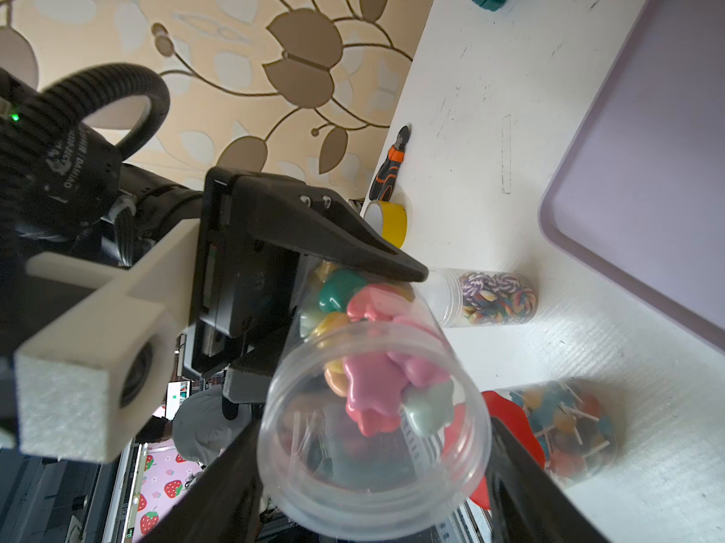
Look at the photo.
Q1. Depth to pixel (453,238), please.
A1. Approx. 0.428 metres

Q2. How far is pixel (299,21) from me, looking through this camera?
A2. Approx. 0.531 metres

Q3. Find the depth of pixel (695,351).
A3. Approx. 0.208 metres

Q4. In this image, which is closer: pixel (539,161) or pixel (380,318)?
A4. Pixel (380,318)

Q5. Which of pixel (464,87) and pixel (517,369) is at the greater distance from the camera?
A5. Pixel (464,87)

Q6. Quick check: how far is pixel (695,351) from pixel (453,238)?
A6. Approx. 0.260 metres

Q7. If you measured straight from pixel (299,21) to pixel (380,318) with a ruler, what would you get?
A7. Approx. 0.618 metres

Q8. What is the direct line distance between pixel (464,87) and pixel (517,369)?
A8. Approx. 0.351 metres

